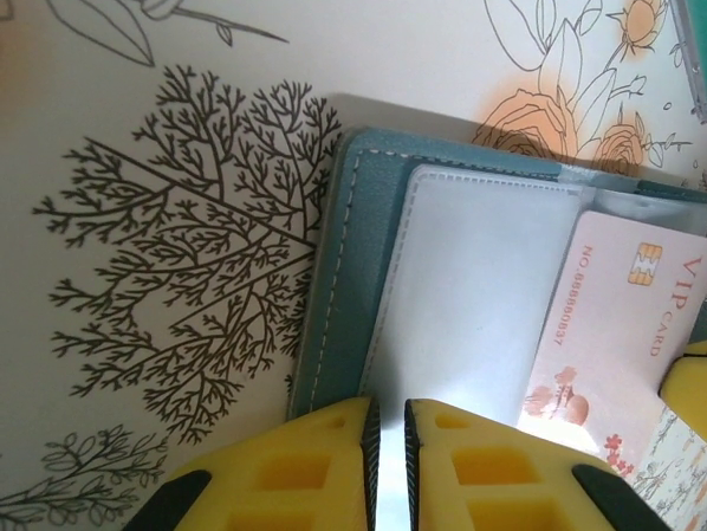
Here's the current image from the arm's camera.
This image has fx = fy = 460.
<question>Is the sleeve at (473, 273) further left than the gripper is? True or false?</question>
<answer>false</answer>
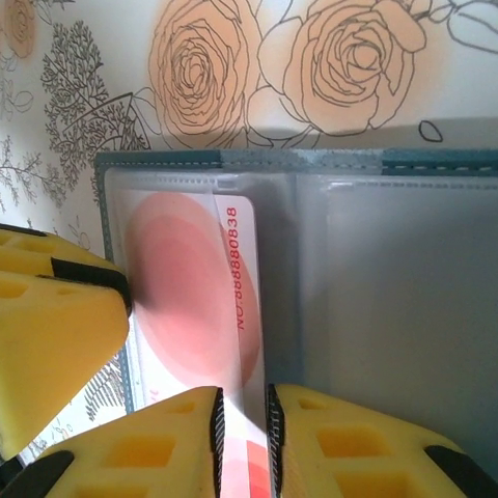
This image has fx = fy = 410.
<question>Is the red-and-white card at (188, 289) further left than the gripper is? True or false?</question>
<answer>true</answer>
